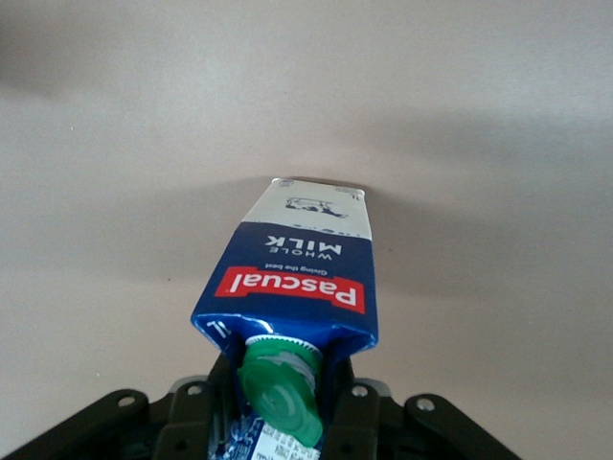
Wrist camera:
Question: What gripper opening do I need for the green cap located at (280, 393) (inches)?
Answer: 1

